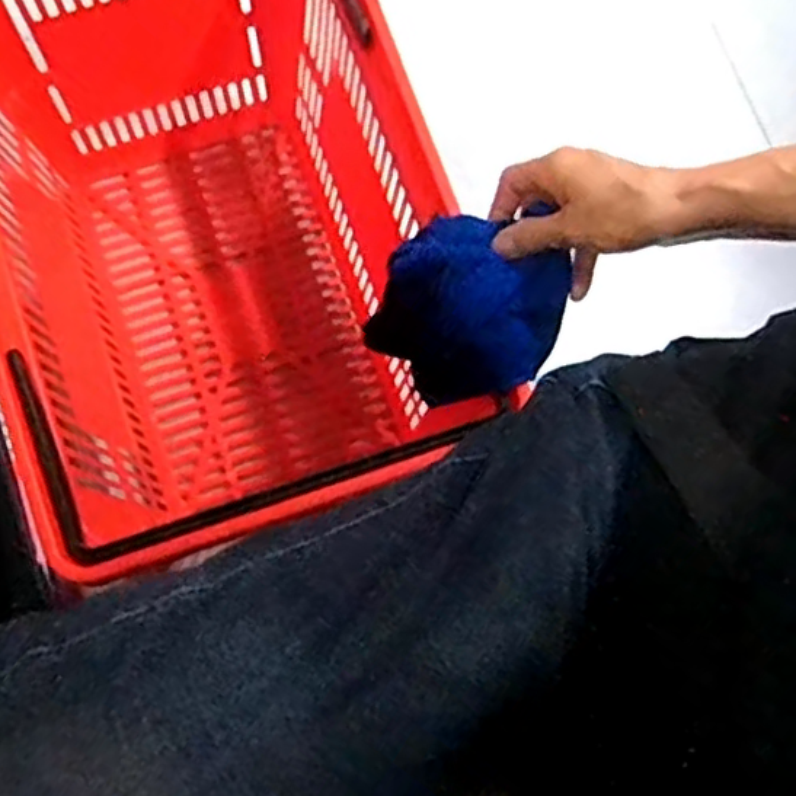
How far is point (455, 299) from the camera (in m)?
0.55
